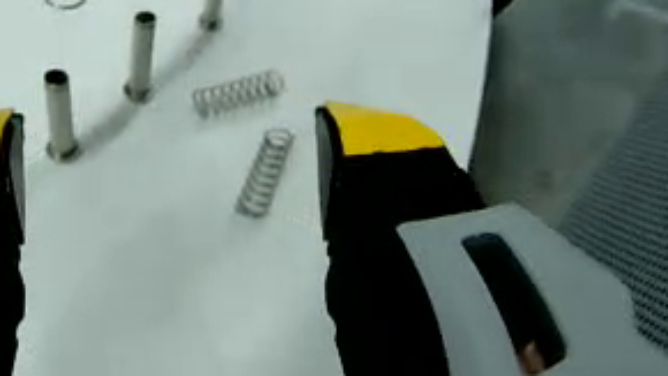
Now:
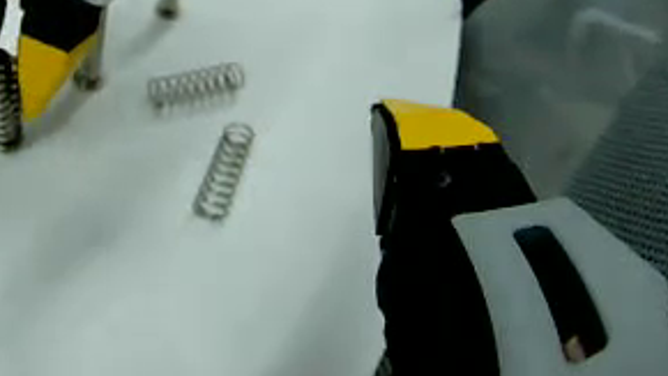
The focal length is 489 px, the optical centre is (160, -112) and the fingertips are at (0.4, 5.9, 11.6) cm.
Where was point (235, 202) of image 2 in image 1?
[275, 201]
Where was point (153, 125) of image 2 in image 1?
[198, 133]
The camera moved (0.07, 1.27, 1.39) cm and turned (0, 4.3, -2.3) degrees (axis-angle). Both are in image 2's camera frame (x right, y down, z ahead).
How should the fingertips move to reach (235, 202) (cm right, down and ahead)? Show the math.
Same point in image 1: (275, 201)
Lens distortion: too large to triangulate
Estimated depth ≈ 19.0 cm
Right of the camera ≈ 3.5 cm
Down from the camera ≈ 14.4 cm
Offset = (right, down, depth) - fingertips = (3.5, 14.4, 19.0) - (0.4, 5.9, 11.6) = (3.1, 8.5, 7.4) cm
Between the fingers? no
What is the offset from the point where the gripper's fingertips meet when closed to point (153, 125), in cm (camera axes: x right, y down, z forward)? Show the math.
Same point in image 1: (198, 133)
Lens distortion: too large to triangulate
Estimated depth ≈ 22.7 cm
Right of the camera ≈ -0.4 cm
Down from the camera ≈ 12.0 cm
Offset = (right, down, depth) - fingertips = (-0.4, 12.0, 22.7) - (0.4, 5.9, 11.6) = (-0.8, 6.1, 11.1) cm
Between the fingers? no
